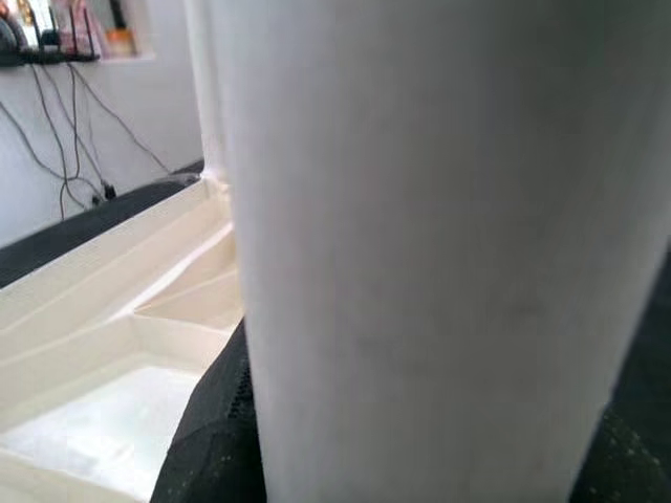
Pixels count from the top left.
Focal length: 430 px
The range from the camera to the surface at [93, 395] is 0.268 m.
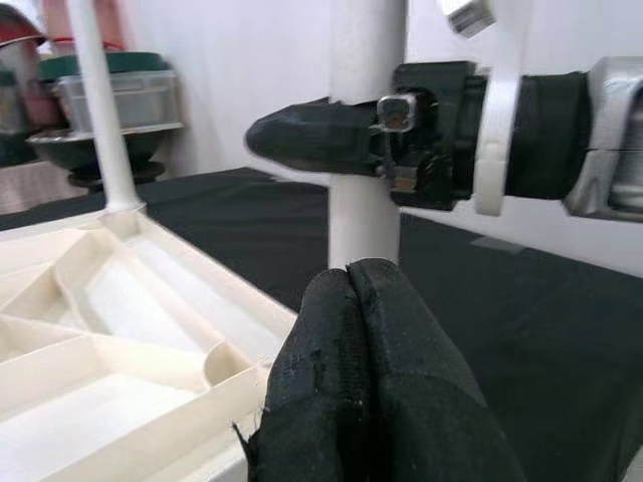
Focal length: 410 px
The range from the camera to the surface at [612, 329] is 0.343 m.
